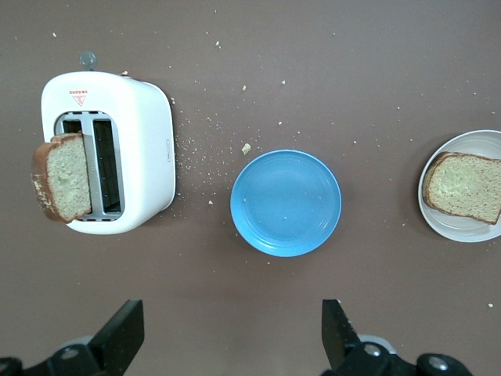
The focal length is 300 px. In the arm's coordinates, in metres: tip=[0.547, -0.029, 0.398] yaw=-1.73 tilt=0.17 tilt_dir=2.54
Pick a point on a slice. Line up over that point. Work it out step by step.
Slice: pixel (59, 178)
Where the gripper would land: (263, 174)
Offset right in the picture ≈ -0.234 m
Offset up in the picture ≈ 0.033 m
Picture right, in the arm's axes = (cos(yaw), sin(yaw)) = (cos(-1.73), sin(-1.73)) = (-0.159, -0.987)
Picture up, in the arm's axes = (-sin(yaw), cos(yaw)) = (0.987, -0.159)
Move = offset right × picture right + offset up × picture up = -0.234 × (-0.159, -0.987) + 0.033 × (0.987, -0.159) = (0.070, 0.226) m
Goal = tip + move = (0.547, -0.029) + (0.070, 0.226) = (0.617, 0.197) m
Length of the move = √(0.070² + 0.226²) = 0.237 m
Lined up already (within 0.02 m)? 0.237 ≥ 0.02, so no
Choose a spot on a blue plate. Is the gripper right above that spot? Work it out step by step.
Blue plate: pixel (286, 193)
Where the gripper would land: (263, 174)
Offset right in the picture ≈ 0.041 m
Offset up in the picture ≈ -0.037 m
Picture right, in the arm's axes = (cos(yaw), sin(yaw)) = (cos(-1.73), sin(-1.73)) = (-0.159, -0.987)
Picture up, in the arm's axes = (-sin(yaw), cos(yaw)) = (0.987, -0.159)
Move = offset right × picture right + offset up × picture up = 0.041 × (-0.159, -0.987) + (-0.037) × (0.987, -0.159) = (-0.043, -0.035) m
Goal = tip + move = (0.547, -0.029) + (-0.043, -0.035) = (0.504, -0.064) m
Length of the move = √((-0.043)² + (-0.035)²) = 0.055 m
Lined up (within 0.02 m)? 0.055 ≥ 0.02, so no
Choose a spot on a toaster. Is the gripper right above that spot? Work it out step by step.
Toaster: pixel (122, 117)
Where the gripper would land: (263, 174)
Offset right in the picture ≈ -0.176 m
Offset up in the picture ≈ 0.103 m
Picture right, in the arm's axes = (cos(yaw), sin(yaw)) = (cos(-1.73), sin(-1.73)) = (-0.159, -0.987)
Picture up, in the arm's axes = (-sin(yaw), cos(yaw)) = (0.987, -0.159)
Move = offset right × picture right + offset up × picture up = -0.176 × (-0.159, -0.987) + 0.103 × (0.987, -0.159) = (0.130, 0.157) m
Goal = tip + move = (0.547, -0.029) + (0.130, 0.157) = (0.677, 0.128) m
Length of the move = √(0.130² + 0.157²) = 0.204 m
Lined up (within 0.02 m)? 0.204 ≥ 0.02, so no
